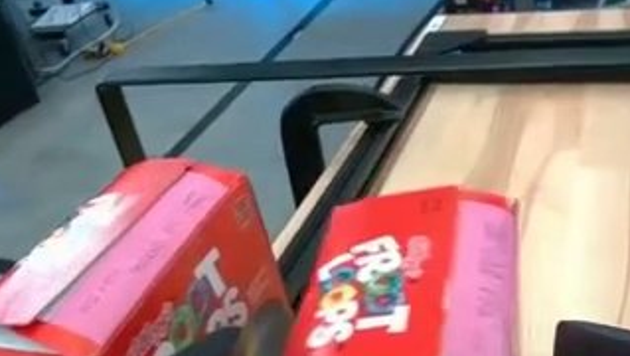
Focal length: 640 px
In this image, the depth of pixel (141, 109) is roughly 2.8 m.
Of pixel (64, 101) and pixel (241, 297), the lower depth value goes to pixel (241, 297).
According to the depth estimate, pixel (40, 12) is 3.7 m from the camera.
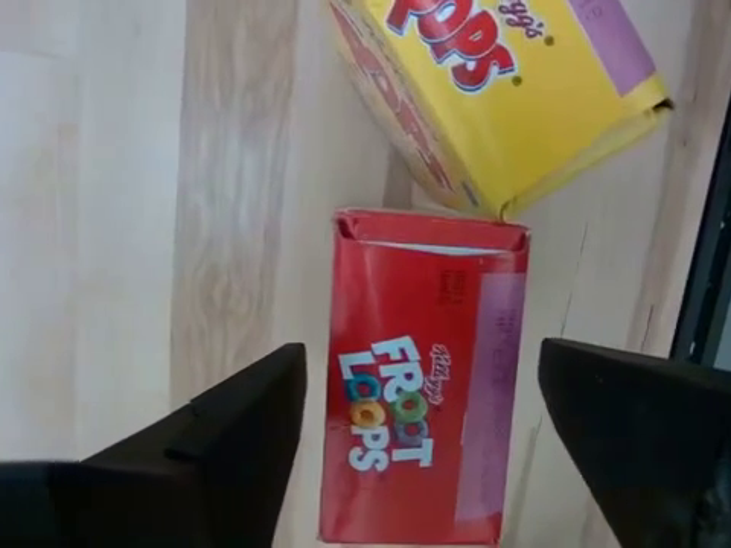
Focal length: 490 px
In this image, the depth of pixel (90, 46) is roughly 0.2 m.
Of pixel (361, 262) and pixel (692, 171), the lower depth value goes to pixel (361, 262).
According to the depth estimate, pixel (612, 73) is 0.1 m from the camera.
